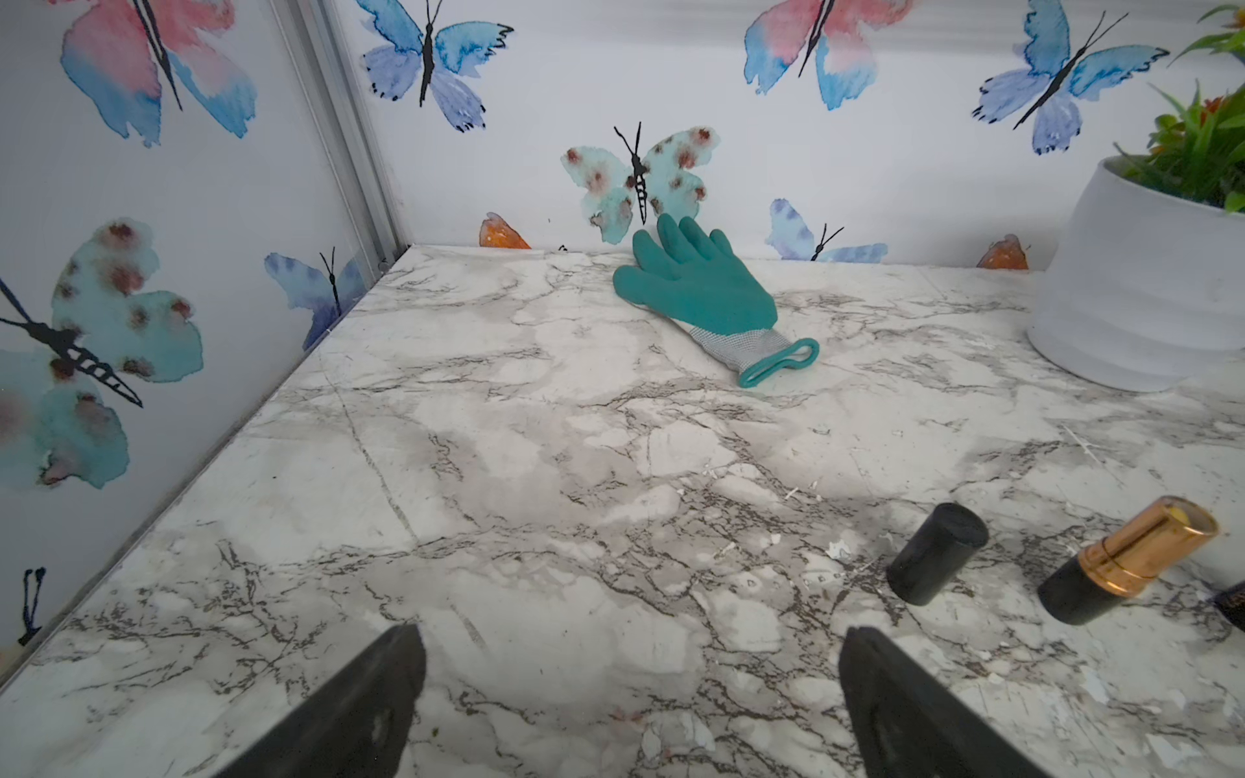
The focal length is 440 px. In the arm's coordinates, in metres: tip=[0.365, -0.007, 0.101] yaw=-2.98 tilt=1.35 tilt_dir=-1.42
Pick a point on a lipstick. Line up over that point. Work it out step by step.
Lipstick: pixel (1109, 574)
Going straight down, the gripper lands at: (623, 764)
Gap right in the picture ≈ 0.193 m
Gap up in the picture ≈ 0.048 m
Picture right, in the arm's axes = (cos(yaw), sin(yaw)) = (cos(-2.98), sin(-2.98)) = (-0.987, -0.161)
Picture up, in the arm's axes = (-sin(yaw), cos(yaw)) = (0.161, -0.987)
Move = gap right × picture right + gap up × picture up = 0.193 × (-0.987, -0.161) + 0.048 × (0.161, -0.987) = (-0.183, -0.078) m
Target = tip + move = (0.365, -0.007) + (-0.183, -0.078) = (0.182, -0.085) m
Length of the move = √((-0.183)² + (-0.078)²) = 0.199 m
Lined up before moving (within 0.02 m)? 0.199 ≥ 0.02, so no
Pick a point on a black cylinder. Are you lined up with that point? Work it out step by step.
Black cylinder: pixel (953, 533)
Going straight down, the gripper lands at: (623, 764)
Gap right in the picture ≈ 0.129 m
Gap up in the picture ≈ 0.057 m
Picture right, in the arm's axes = (cos(yaw), sin(yaw)) = (cos(-2.98), sin(-2.98)) = (-0.987, -0.161)
Picture up, in the arm's axes = (-sin(yaw), cos(yaw)) = (0.161, -0.987)
Move = gap right × picture right + gap up × picture up = 0.129 × (-0.987, -0.161) + 0.057 × (0.161, -0.987) = (-0.118, -0.077) m
Target = tip + move = (0.365, -0.007) + (-0.118, -0.077) = (0.247, -0.084) m
Length of the move = √((-0.118)² + (-0.077)²) = 0.141 m
Lined up (within 0.02 m)? 0.141 ≥ 0.02, so no
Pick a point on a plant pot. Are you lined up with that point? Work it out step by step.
Plant pot: pixel (1138, 314)
Going straight down, the gripper lands at: (623, 764)
Gap right in the picture ≈ 0.308 m
Gap up in the picture ≈ 0.187 m
Picture right, in the arm's axes = (cos(yaw), sin(yaw)) = (cos(-2.98), sin(-2.98)) = (-0.987, -0.161)
Picture up, in the arm's axes = (-sin(yaw), cos(yaw)) = (0.161, -0.987)
Move = gap right × picture right + gap up × picture up = 0.308 × (-0.987, -0.161) + 0.187 × (0.161, -0.987) = (-0.274, -0.234) m
Target = tip + move = (0.365, -0.007) + (-0.274, -0.234) = (0.091, -0.241) m
Length of the move = √((-0.274)² + (-0.234)²) = 0.360 m
Lined up (within 0.02 m)? 0.360 ≥ 0.02, so no
